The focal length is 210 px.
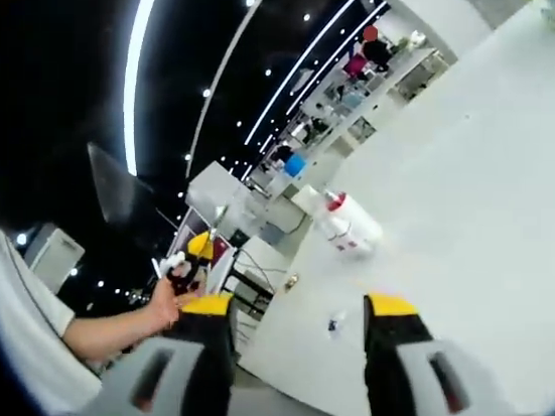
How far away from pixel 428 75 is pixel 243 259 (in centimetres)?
353.0

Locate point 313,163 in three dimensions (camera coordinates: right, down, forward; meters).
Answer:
(0.521, -0.642, 2.963)

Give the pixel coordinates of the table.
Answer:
[484, 168]

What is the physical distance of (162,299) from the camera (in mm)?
335

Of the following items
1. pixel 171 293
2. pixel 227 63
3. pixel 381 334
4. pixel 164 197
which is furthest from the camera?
pixel 164 197

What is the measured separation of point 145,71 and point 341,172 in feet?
7.583

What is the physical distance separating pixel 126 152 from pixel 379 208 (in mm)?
2474

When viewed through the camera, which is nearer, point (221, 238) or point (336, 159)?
point (221, 238)

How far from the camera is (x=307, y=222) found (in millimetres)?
3793

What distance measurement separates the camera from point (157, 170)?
11.021ft

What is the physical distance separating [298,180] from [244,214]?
189.1 cm

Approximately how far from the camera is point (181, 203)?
4.875 metres

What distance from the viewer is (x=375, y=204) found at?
1.653ft

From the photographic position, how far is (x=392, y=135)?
73.4 cm

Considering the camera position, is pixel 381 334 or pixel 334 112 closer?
pixel 381 334

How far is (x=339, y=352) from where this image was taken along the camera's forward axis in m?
0.261

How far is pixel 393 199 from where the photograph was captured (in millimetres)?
439

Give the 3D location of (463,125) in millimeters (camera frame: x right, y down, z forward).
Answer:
(432, -194, 317)
